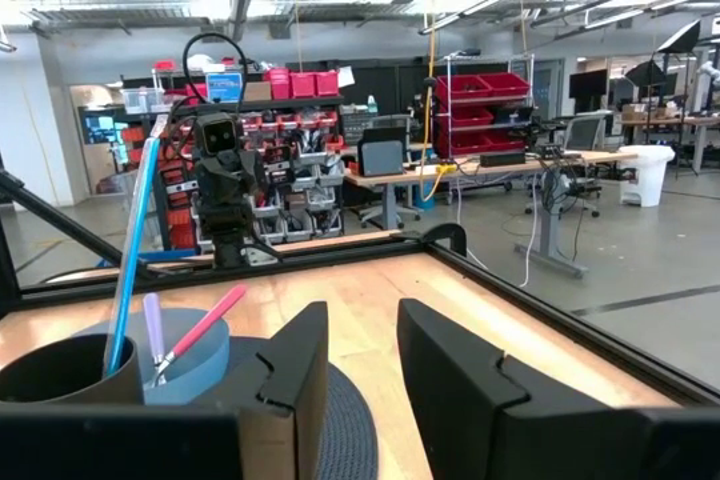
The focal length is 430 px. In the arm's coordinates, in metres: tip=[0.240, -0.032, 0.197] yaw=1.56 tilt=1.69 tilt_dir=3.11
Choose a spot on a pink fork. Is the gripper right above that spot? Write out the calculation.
Pink fork: pixel (200, 324)
Spot straight below the gripper: below the image
Error right in the image ≈ -0.141 m
Error up in the image ≈ 0.301 m
Image right, in the arm's axes = (cos(yaw), sin(yaw)) = (cos(1.56), sin(1.56)) = (0.011, 1.000)
Image up, in the arm's axes = (-sin(yaw), cos(yaw)) = (-1.000, 0.011)
Move = error right · image right + error up · image up = -0.141 · (0.011, 1.000) + 0.301 · (-1.000, 0.011) = (-0.303, -0.138) m
Target = tip + move = (0.240, -0.032) + (-0.303, -0.138) = (-0.063, -0.170) m
Distance to move = √((-0.303)² + (-0.138)²) = 0.333 m
Lined up (within 0.02 m)? 0.333 ≥ 0.02, so no
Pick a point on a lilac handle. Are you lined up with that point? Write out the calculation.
Lilac handle: pixel (154, 327)
Spot straight below the gripper: below the image
Error right in the image ≈ -0.194 m
Error up in the image ≈ 0.315 m
Image right, in the arm's axes = (cos(yaw), sin(yaw)) = (cos(1.56), sin(1.56)) = (0.011, 1.000)
Image up, in the arm's axes = (-sin(yaw), cos(yaw)) = (-1.000, 0.011)
Move = error right · image right + error up · image up = -0.194 · (0.011, 1.000) + 0.315 · (-1.000, 0.011) = (-0.317, -0.191) m
Target = tip + move = (0.240, -0.032) + (-0.317, -0.191) = (-0.077, -0.223) m
Distance to move = √((-0.317)² + (-0.191)²) = 0.370 m
Lined up (within 0.02 m)? 0.370 ≥ 0.02, so no
